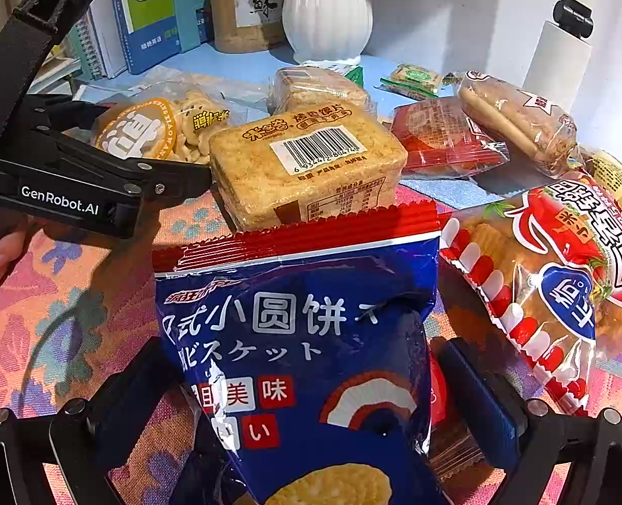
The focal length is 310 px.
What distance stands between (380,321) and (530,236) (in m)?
0.068

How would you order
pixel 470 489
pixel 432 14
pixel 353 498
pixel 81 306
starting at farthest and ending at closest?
1. pixel 432 14
2. pixel 81 306
3. pixel 470 489
4. pixel 353 498

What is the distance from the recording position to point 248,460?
2.36 inches

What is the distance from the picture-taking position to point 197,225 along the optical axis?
141 millimetres

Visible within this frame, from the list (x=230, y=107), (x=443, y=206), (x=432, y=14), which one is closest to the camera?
(x=443, y=206)

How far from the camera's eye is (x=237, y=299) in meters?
0.084

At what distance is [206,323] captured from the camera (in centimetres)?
8.2

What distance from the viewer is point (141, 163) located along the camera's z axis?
0.118 meters

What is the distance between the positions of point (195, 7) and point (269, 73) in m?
0.197

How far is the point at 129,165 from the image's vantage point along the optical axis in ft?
0.369

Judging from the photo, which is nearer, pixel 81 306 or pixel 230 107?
pixel 81 306

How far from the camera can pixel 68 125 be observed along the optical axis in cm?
14.2

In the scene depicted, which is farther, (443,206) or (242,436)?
(443,206)

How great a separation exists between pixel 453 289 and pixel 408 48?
304 millimetres

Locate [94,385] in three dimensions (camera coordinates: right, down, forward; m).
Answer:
(-0.084, 0.052, 0.093)

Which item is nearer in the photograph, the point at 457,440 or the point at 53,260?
the point at 457,440

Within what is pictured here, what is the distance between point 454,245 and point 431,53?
28.4cm

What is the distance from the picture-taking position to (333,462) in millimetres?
59

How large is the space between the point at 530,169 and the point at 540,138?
0.020 meters

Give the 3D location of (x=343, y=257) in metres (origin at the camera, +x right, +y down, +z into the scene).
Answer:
(0.009, 0.001, 0.087)

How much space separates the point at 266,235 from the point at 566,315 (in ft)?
0.335

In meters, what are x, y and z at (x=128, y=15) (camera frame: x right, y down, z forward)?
(-0.211, -0.276, 0.240)

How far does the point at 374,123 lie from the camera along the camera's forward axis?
0.430 feet
